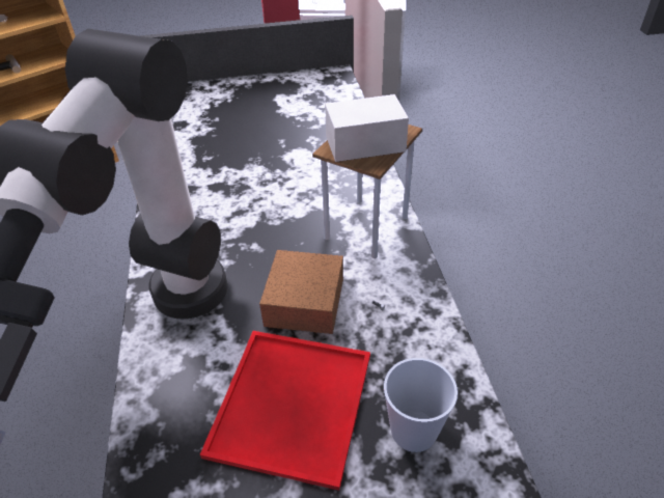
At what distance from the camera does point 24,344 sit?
556 mm

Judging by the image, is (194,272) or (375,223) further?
(375,223)

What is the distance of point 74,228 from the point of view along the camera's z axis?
199.4 cm

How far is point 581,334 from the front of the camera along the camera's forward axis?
1.605m

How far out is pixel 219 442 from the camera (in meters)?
0.742

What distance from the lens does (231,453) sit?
0.730 metres

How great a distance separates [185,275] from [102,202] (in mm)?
193

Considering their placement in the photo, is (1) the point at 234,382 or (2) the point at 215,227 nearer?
(1) the point at 234,382

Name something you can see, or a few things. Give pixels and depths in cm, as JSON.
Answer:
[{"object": "box", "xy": [366, 128], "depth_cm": 84.2}, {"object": "tray", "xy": [289, 410], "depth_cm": 77.4}, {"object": "cup", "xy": [418, 399], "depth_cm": 75.4}]

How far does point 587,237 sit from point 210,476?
63.02 inches

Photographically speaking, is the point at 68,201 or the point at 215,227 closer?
the point at 68,201

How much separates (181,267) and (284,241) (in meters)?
0.251

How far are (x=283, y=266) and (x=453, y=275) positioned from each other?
1.001 m

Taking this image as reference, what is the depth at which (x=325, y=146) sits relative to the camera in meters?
0.904

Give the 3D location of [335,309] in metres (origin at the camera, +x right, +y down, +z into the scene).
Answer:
(0.006, 0.095, 0.874)

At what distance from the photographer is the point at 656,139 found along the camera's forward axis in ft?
7.559

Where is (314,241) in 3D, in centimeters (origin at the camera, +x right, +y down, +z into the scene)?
(-3.1, -1.4, 102.3)

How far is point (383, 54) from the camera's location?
1.596 meters
